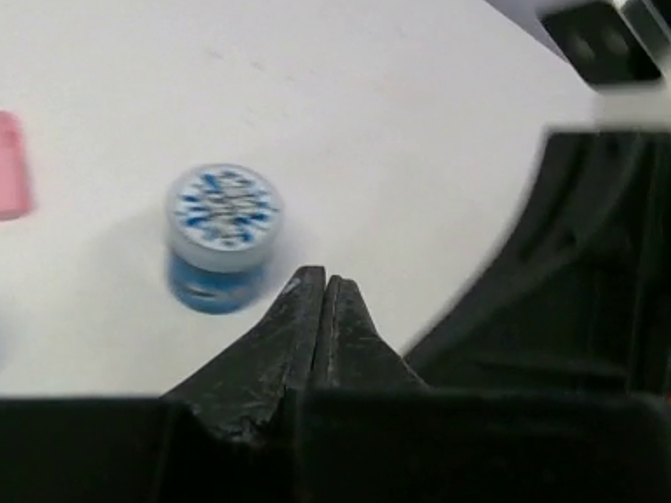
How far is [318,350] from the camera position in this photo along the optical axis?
0.100 metres

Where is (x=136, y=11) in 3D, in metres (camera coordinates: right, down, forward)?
(-0.164, -0.198, 0.557)

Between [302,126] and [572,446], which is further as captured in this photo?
[302,126]

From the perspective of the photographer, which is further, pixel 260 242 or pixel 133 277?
pixel 133 277

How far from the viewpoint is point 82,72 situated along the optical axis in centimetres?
50.9

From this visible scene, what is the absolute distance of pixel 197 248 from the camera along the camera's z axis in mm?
373

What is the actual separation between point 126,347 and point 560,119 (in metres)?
0.419

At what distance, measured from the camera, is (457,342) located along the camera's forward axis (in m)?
0.218

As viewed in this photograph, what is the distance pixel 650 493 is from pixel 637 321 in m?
0.196

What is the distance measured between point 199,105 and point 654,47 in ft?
1.196

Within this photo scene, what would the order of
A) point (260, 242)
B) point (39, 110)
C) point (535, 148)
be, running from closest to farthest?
point (260, 242) < point (39, 110) < point (535, 148)

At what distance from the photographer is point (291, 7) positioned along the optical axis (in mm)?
605

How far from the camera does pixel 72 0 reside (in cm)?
54.8

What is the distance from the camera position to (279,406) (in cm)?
7.8

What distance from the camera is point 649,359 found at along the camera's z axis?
213mm

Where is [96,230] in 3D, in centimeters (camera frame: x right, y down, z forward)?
(-15.2, -1.4, 43.9)

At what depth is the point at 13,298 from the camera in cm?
40.3

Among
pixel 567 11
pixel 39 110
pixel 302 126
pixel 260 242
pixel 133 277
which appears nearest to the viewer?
pixel 567 11

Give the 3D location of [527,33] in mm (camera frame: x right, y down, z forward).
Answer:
(191, -217, 667)

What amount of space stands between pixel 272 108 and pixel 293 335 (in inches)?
17.49

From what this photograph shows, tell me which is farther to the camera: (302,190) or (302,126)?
(302,126)

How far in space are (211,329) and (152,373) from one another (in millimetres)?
43

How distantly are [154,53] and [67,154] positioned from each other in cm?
12.1
